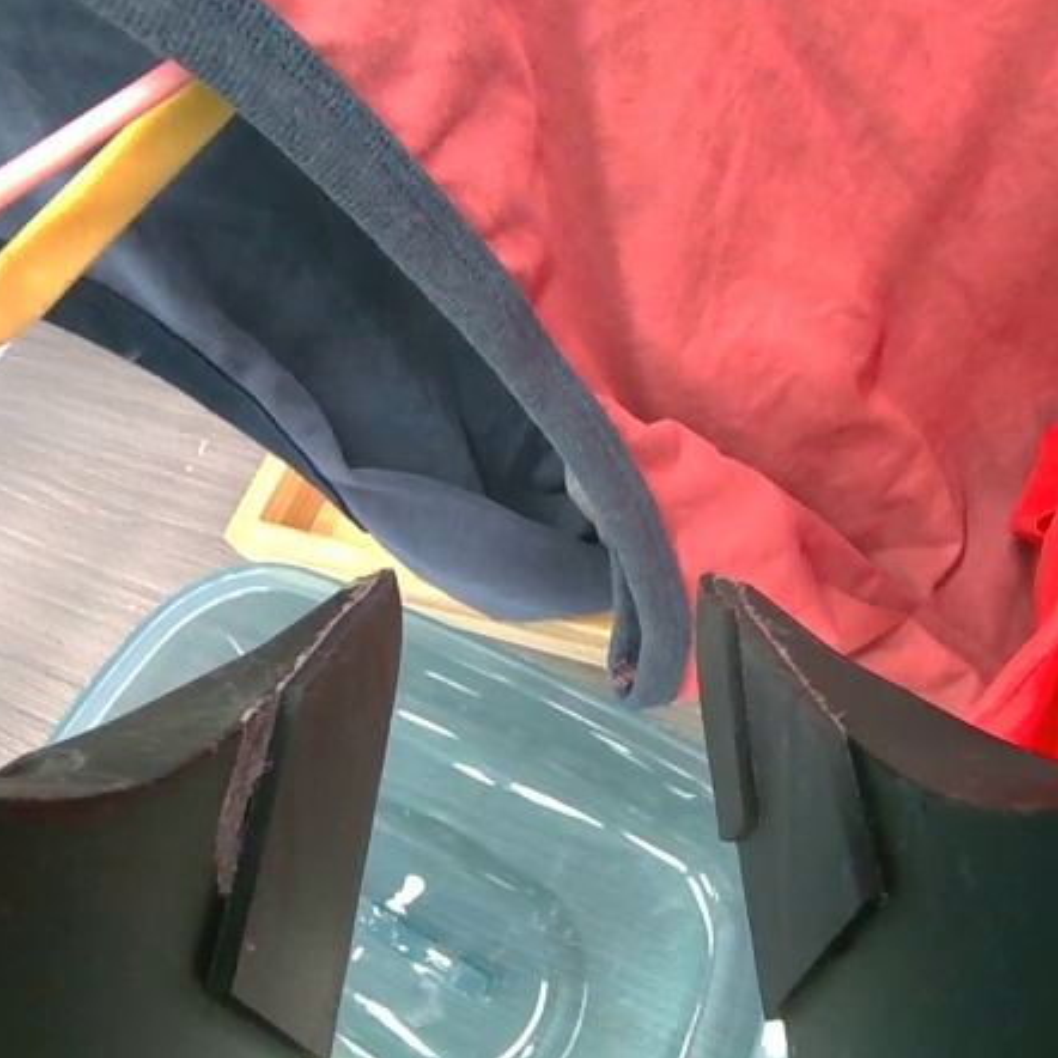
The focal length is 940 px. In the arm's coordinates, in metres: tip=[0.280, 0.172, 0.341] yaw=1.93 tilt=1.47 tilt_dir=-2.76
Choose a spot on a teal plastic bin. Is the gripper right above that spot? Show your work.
Teal plastic bin: pixel (513, 874)
Going straight down, the gripper lands at: (743, 932)
Gap right in the picture ≈ -0.106 m
Gap up in the picture ≈ 0.029 m
Picture right, in the arm's axes = (cos(yaw), sin(yaw)) = (cos(1.93), sin(1.93)) = (-0.352, 0.936)
Picture up, in the arm's axes = (-sin(yaw), cos(yaw)) = (-0.936, -0.352)
Move = gap right × picture right + gap up × picture up = -0.106 × (-0.352, 0.936) + 0.029 × (-0.936, -0.352) = (0.010, -0.109) m
Goal = tip + move = (0.280, 0.172) + (0.010, -0.109) = (0.290, 0.063) m
Distance to move = √(0.010² + (-0.109)²) = 0.109 m
Lined up (within 0.02 m)? 0.109 ≥ 0.02, so no
